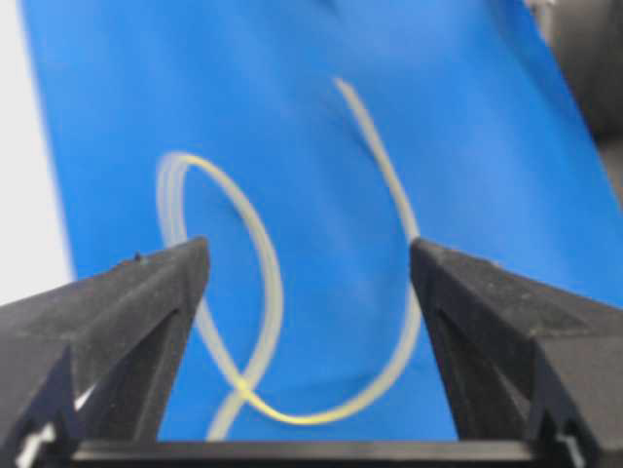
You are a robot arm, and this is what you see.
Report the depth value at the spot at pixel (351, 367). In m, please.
about 0.32 m
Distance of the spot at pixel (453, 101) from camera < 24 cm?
no
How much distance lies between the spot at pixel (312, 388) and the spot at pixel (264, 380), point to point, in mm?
about 25 mm
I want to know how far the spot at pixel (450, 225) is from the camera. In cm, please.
about 35 cm
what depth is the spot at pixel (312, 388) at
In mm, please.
about 312 mm
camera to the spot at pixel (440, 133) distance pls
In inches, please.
about 14 in
